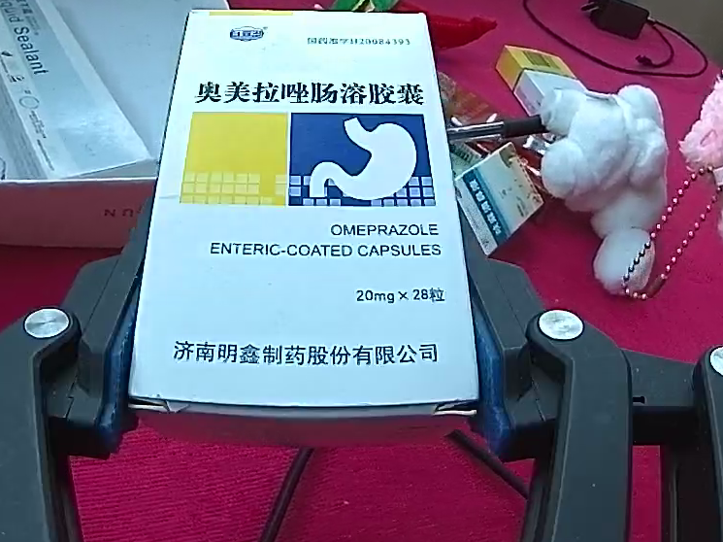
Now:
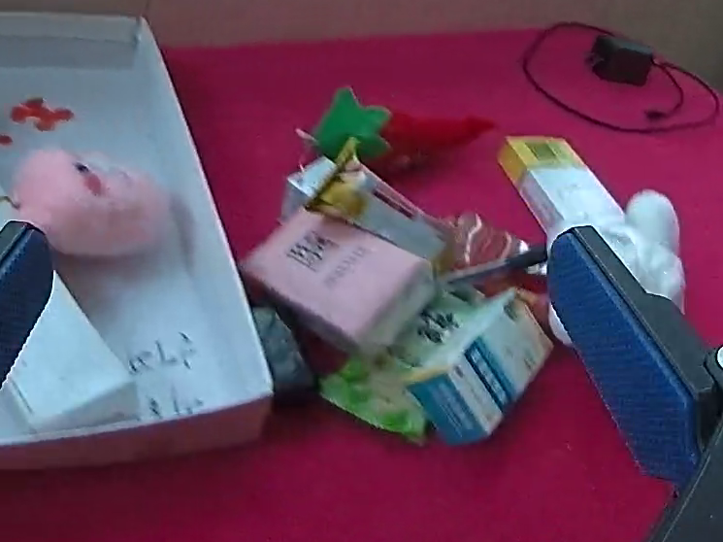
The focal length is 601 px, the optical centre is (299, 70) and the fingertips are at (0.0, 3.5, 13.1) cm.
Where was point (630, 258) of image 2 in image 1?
[614, 118]
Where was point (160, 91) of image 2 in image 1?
out of view
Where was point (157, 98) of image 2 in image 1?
out of view
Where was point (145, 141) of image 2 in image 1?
[171, 2]
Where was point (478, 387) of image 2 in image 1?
[475, 210]
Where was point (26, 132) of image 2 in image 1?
out of view
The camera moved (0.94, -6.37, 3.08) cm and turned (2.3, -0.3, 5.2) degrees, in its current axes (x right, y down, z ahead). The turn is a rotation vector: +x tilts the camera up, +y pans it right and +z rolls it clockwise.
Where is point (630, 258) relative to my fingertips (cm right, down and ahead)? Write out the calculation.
In image 1: (614, 118)
Lens distortion: too large to triangulate
Depth by eye ≈ 22.8 cm
Right of the camera ≈ 14.7 cm
Down from the camera ≈ 8.3 cm
From the fingertips = (right, down, depth) - fingertips = (14.7, 8.3, 22.8) - (0.0, 3.5, 13.1) = (14.7, 4.8, 9.7) cm
Between the fingers? no
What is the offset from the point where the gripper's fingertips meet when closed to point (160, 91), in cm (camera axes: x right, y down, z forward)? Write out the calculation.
In image 1: out of view, so can't triangulate
Depth by eye ≈ 36.0 cm
Right of the camera ≈ -8.5 cm
Down from the camera ≈ 1.3 cm
From the fingertips = (right, down, depth) - fingertips = (-8.5, 1.3, 36.0) - (0.0, 3.5, 13.1) = (-8.5, -2.2, 22.9) cm
Between the fingers? no
